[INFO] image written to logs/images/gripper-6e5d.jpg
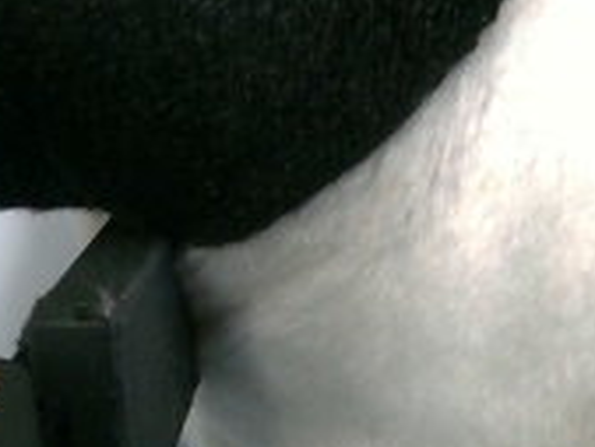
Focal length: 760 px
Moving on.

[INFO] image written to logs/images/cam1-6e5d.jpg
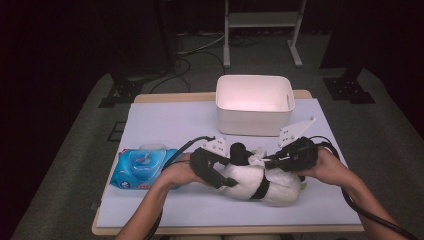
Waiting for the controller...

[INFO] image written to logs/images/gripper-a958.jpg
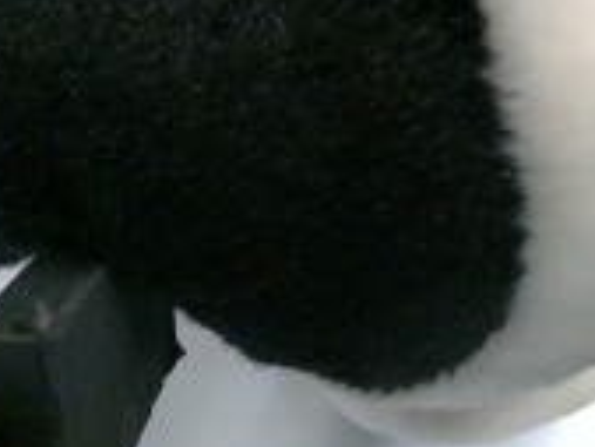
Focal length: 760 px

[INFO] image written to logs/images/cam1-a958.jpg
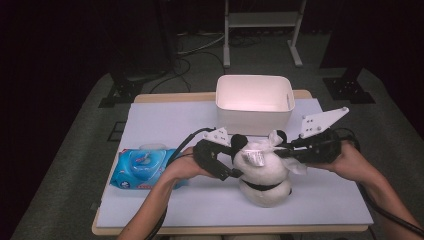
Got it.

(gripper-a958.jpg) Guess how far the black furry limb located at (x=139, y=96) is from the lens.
3.2 in
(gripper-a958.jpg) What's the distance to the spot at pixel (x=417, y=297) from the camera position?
3.5 in
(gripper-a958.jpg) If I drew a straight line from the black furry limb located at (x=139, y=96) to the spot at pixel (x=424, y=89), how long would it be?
1.2 in
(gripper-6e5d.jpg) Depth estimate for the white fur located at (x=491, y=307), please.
3.0 in
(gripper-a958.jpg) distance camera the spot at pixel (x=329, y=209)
3.3 in
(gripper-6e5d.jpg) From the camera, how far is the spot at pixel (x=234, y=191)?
2.9 in
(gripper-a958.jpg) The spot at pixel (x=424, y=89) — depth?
3.1 in
